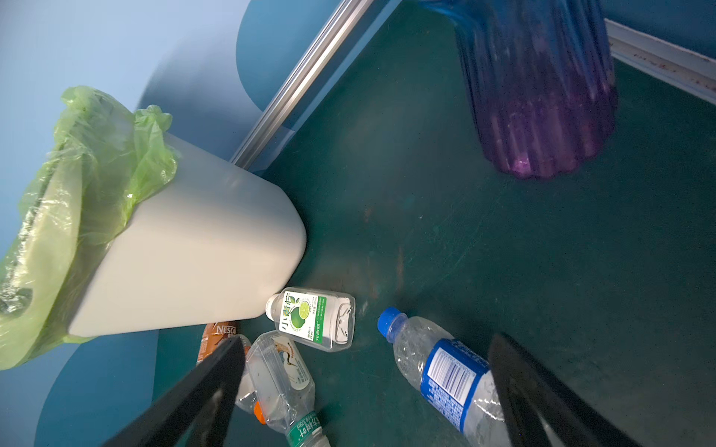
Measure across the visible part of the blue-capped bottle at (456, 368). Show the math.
Physical size ≈ 5.5 cm
Opposite edges: (426, 399), (473, 352)
Size in pixels = sqrt((473 - 426)^2 + (399 - 352)^2) = 66 px
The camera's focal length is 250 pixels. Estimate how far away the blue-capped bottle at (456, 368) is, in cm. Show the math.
Depth = focal length * physical size / size in pixels = 250 * 5.5 / 66 = 20.8 cm
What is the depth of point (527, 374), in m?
0.074
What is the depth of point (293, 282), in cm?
44.1
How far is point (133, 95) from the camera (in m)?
0.423
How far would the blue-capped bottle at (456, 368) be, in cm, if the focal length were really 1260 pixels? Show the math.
Depth = focal length * physical size / size in pixels = 1260 * 5.5 / 66 = 105.0 cm
